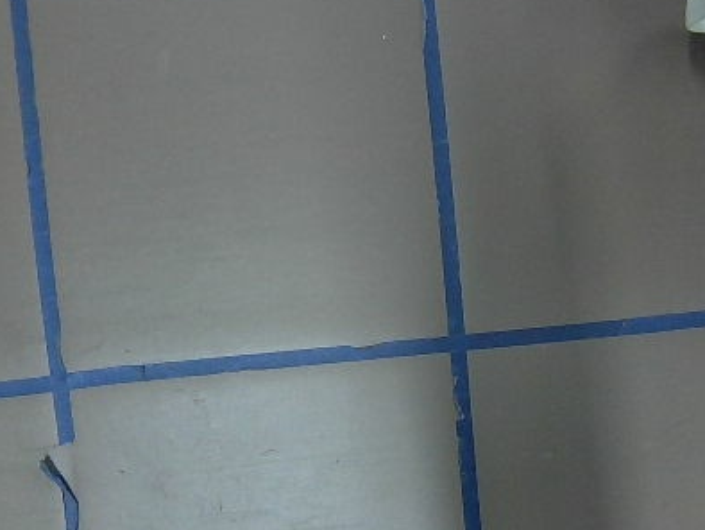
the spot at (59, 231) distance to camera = 50.7 centimetres
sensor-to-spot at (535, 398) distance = 49.6 centimetres
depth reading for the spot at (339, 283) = 50.0 centimetres
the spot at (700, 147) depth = 49.1 centimetres
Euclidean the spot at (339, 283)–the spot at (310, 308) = 2.3 centimetres
